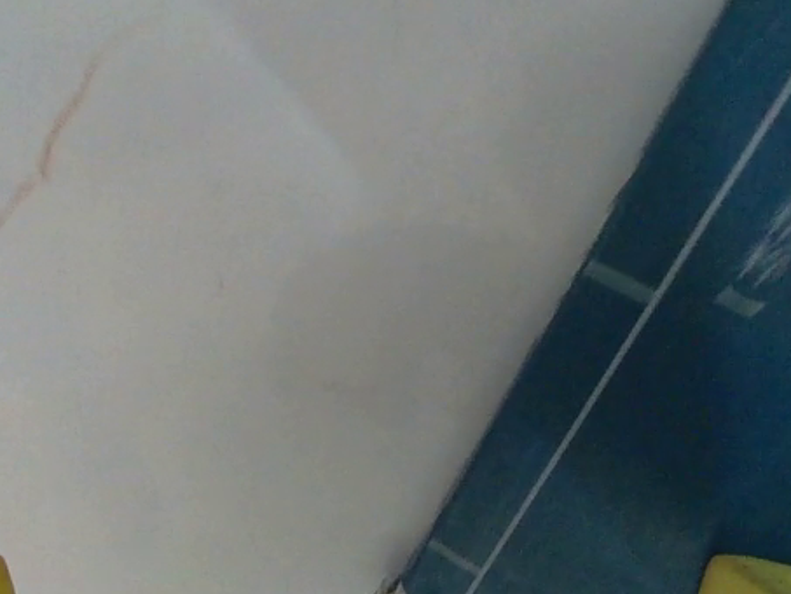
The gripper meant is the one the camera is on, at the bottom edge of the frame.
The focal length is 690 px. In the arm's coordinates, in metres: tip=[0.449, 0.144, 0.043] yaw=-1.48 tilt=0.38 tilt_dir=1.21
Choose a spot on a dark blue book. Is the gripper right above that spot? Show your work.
Dark blue book: pixel (699, 364)
Where the gripper would land: (404, 502)
Gap right in the picture ≈ 0.039 m
Gap up in the picture ≈ 0.033 m
Picture right, in the arm's axes = (cos(yaw), sin(yaw)) = (cos(-1.48), sin(-1.48)) = (0.091, -0.996)
Picture up, in the arm's axes = (-sin(yaw), cos(yaw)) = (0.996, 0.091)
Move = gap right * picture right + gap up * picture up = 0.039 * (0.091, -0.996) + 0.033 * (0.996, 0.091) = (0.036, -0.036) m
Target = tip + move = (0.449, 0.144) + (0.036, -0.036) = (0.485, 0.108) m
Distance to move = sqrt(0.036^2 + (-0.036)^2) = 0.051 m
Lined up (within 0.02 m)? 0.051 >= 0.02, so no
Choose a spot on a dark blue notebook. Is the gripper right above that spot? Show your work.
Dark blue notebook: pixel (664, 451)
Where the gripper would land: (404, 502)
Gap right in the picture ≈ 0.037 m
Gap up in the picture ≈ 0.021 m
Picture right, in the arm's axes = (cos(yaw), sin(yaw)) = (cos(-1.48), sin(-1.48)) = (0.091, -0.996)
Picture up, in the arm's axes = (-sin(yaw), cos(yaw)) = (0.996, 0.091)
Move = gap right * picture right + gap up * picture up = 0.037 * (0.091, -0.996) + 0.021 * (0.996, 0.091) = (0.024, -0.035) m
Target = tip + move = (0.449, 0.144) + (0.024, -0.035) = (0.473, 0.109) m
Distance to move = sqrt(0.024^2 + (-0.035)^2) = 0.042 m
Lined up (within 0.02 m)? 0.042 >= 0.02, so no
